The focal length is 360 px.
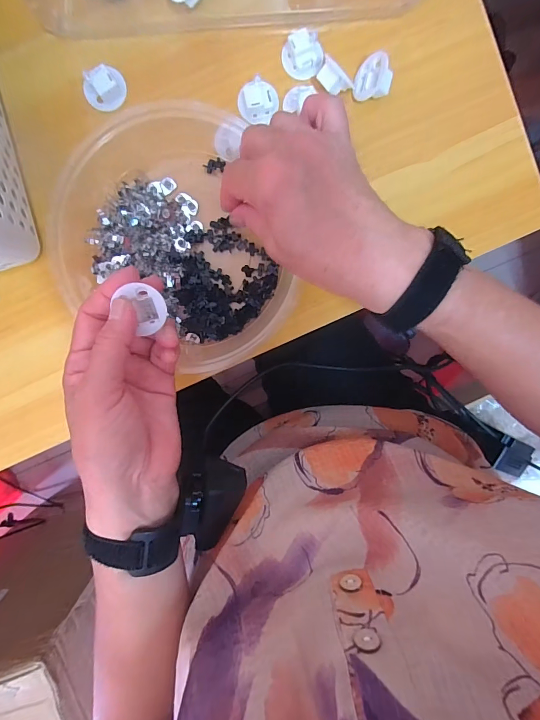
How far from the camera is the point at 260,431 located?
0.392m

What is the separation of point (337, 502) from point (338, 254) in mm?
169

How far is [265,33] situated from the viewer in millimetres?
292

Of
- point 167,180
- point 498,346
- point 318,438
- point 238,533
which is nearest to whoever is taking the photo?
point 498,346

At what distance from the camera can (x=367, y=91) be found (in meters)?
0.287

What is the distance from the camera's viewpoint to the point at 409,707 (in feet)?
0.492

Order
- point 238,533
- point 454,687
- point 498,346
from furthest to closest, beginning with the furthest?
1. point 238,533
2. point 498,346
3. point 454,687

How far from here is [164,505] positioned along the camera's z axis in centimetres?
23.0

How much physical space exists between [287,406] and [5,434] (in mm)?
299

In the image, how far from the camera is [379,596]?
205 mm

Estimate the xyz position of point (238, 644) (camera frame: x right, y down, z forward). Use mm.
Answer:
(-18, 167, 212)

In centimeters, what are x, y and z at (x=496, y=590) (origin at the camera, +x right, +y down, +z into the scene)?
(10.9, 11.0, 17.3)

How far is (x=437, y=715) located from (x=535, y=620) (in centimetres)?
5.7

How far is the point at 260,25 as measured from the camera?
29.1 cm

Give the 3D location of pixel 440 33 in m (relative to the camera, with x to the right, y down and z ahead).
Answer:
(0.137, -0.263, 0.291)

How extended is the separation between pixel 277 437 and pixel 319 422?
45 mm

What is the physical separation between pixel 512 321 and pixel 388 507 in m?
0.134

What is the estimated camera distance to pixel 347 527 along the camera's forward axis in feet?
0.794

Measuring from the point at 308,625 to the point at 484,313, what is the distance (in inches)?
7.91

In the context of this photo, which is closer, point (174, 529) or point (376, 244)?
point (376, 244)

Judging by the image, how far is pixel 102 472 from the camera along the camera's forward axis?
0.203 meters

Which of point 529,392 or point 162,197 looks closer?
point 529,392

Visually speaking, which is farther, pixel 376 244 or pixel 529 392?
pixel 529 392
